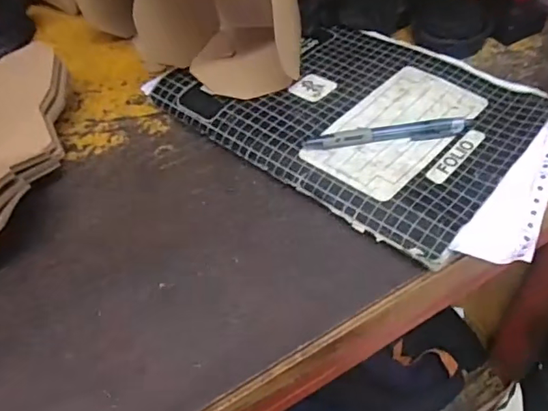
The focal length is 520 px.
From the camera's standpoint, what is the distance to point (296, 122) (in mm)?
436

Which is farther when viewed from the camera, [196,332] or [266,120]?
[266,120]

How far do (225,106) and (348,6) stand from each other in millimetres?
178

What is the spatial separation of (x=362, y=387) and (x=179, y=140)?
1.759 feet

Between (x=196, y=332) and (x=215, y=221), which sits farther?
(x=215, y=221)

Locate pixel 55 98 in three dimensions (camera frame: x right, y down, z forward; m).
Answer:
(-0.186, -0.091, 0.457)

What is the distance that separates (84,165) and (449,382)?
2.068 feet

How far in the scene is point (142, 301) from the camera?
0.368m

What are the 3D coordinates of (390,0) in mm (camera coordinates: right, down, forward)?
(118, -206, 521)

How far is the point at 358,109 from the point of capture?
0.442m

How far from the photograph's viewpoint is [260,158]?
42.5 cm

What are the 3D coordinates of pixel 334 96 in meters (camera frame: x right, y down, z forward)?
(0.054, -0.097, 0.459)

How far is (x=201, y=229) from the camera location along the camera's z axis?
0.400 meters

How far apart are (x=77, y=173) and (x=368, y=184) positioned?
0.805ft

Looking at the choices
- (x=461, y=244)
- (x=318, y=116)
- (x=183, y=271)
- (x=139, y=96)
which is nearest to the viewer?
(x=461, y=244)

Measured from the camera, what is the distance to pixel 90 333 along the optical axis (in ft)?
1.167

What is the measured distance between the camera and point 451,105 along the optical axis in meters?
0.440

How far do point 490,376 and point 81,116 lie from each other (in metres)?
0.783

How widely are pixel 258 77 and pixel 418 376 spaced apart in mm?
556

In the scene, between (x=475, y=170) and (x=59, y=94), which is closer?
(x=475, y=170)

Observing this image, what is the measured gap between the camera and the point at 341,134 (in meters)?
0.408

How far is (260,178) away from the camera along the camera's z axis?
0.423 m

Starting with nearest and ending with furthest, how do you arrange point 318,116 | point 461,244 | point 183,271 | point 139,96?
point 461,244, point 183,271, point 318,116, point 139,96
